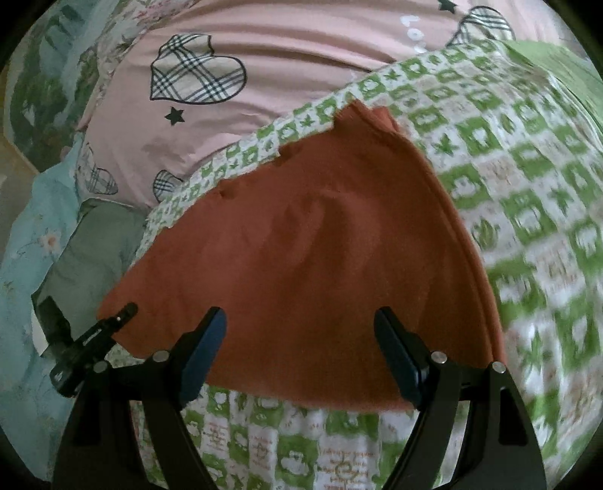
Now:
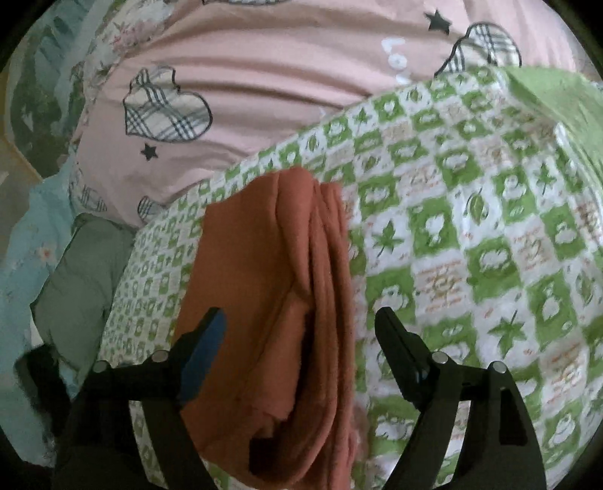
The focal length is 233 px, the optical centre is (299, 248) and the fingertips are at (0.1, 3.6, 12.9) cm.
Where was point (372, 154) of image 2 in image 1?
[410, 97]
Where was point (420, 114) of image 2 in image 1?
[441, 72]
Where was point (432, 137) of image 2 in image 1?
[456, 85]
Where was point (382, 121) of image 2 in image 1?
[410, 78]
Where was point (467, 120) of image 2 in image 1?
[480, 74]
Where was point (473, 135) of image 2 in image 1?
[488, 83]
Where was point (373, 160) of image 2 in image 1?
[414, 100]
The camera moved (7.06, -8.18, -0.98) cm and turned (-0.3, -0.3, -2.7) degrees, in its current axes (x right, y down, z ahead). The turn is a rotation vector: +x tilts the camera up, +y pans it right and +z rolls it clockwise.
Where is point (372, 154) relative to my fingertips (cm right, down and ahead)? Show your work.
Match in image 1: (410, 97)
Lens distortion: too large to triangulate
Depth ≈ 23.2 cm
Right of the camera ≈ 8.1 cm
Down from the camera ≈ -10.4 cm
From the fingertips = (right, down, depth) - fingertips = (8.1, -10.4, 23.2) - (0.1, 3.6, 12.9) = (8.0, -14.0, 10.3) cm
If I closed now, would that point be between the fingertips? no
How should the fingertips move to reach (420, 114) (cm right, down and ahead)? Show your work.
Match in image 1: (441, 72)
Lens distortion: too large to triangulate
Depth ≈ 21.9 cm
Right of the camera ≈ 14.7 cm
Down from the camera ≈ -16.3 cm
From the fingertips = (right, down, depth) - fingertips = (14.7, -16.3, 21.9) - (0.1, 3.6, 12.9) = (14.6, -19.9, 9.0) cm
If I closed now, would that point be between the fingertips? no
